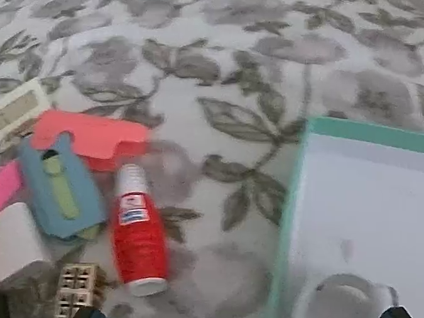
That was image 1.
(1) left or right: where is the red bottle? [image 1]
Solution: left
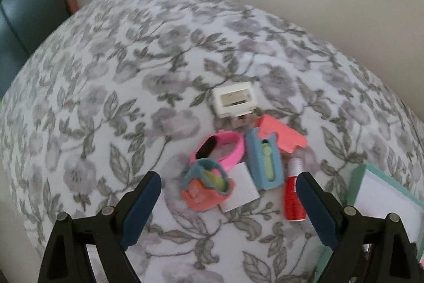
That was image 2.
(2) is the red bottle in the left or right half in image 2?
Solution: right
